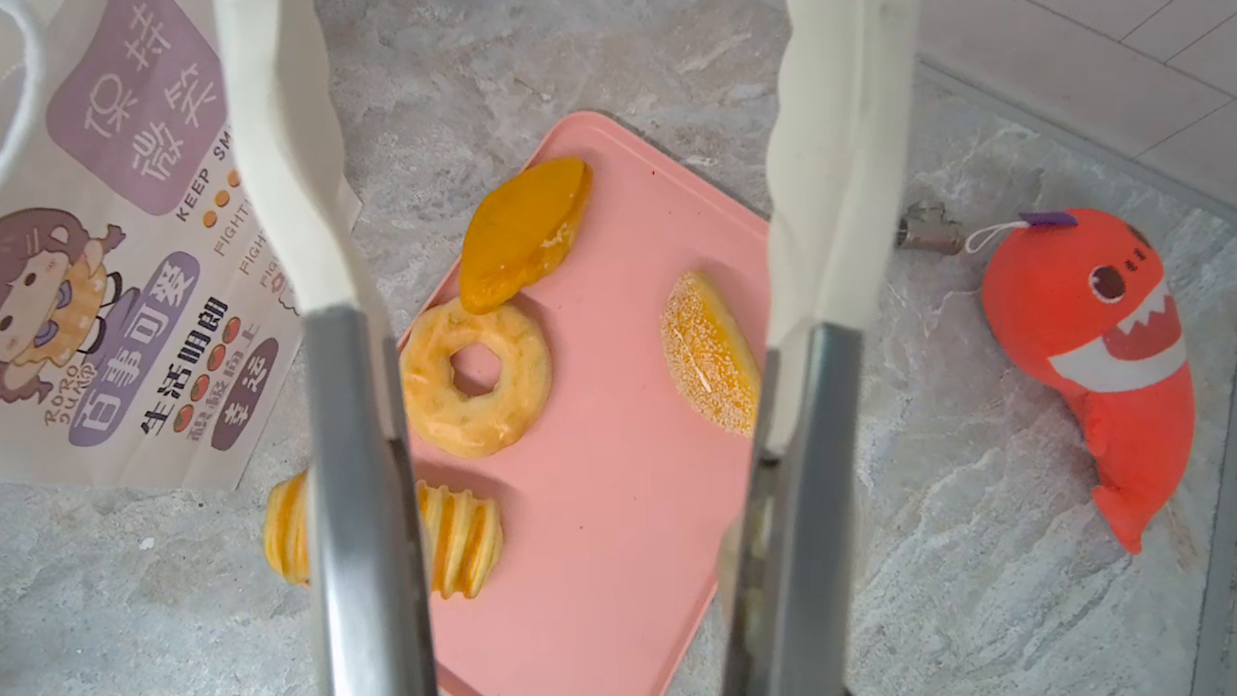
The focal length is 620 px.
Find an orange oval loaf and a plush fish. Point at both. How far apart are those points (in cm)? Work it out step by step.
Orange oval loaf: pixel (523, 230), depth ≈ 42.0 cm
Plush fish: pixel (1079, 302), depth ≈ 40.3 cm
Offset in the image plane ≈ 36.9 cm
Depth offset = 42.0 - 40.3 = 1.7 cm
Total distance = √(offset in the image plane² + depth offset²) = √(36.9² + 1.7²) = 36.9 cm
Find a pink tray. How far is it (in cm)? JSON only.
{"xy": [621, 482], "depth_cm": 43.4}
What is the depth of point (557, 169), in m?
0.447
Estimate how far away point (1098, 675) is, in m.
0.430
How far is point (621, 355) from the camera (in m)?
0.457
